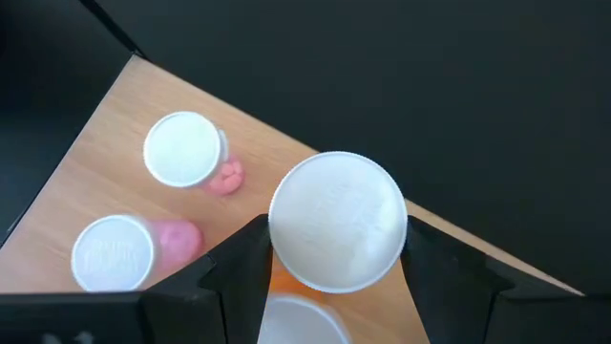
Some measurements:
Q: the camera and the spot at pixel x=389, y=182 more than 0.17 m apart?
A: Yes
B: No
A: B
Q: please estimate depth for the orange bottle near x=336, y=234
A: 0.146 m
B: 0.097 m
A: B
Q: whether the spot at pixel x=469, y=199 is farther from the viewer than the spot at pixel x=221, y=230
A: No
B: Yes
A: B
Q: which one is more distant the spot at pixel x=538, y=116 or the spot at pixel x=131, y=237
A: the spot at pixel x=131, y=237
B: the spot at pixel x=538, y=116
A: B
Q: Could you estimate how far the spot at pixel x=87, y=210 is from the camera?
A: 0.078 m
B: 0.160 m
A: B
